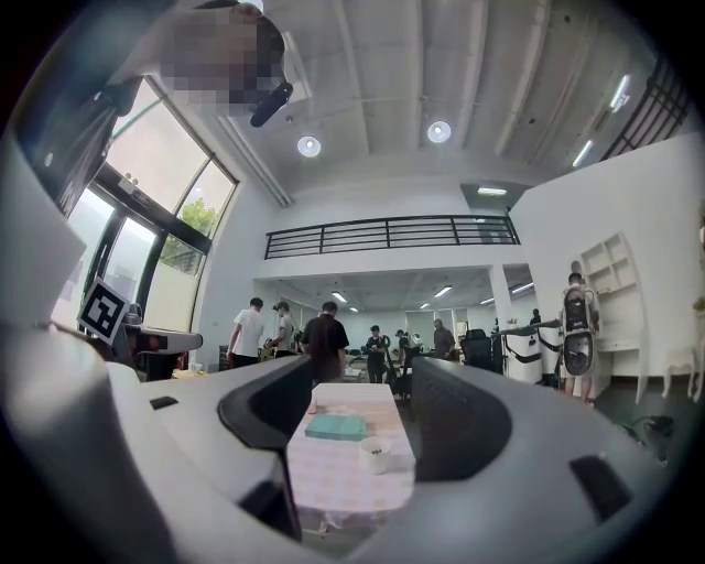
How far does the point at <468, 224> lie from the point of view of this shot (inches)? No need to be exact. In camera coordinates, the point at <468, 224> has a depth of 131 in.
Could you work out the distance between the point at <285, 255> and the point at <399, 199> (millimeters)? In the real scene, the point at <285, 255> and the point at <399, 199> are separated by 3163 mm, point to point.
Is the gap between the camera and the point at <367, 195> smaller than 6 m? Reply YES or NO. YES
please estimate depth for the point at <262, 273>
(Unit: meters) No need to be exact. Seen from the camera, the point at <262, 273> lies at a depth of 3.68 m.
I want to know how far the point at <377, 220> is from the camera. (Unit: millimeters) The z-distance from the camera to the point at <377, 220> is 3629 mm.
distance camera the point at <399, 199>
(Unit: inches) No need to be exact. The point at <399, 199> sits 151 in from the camera.
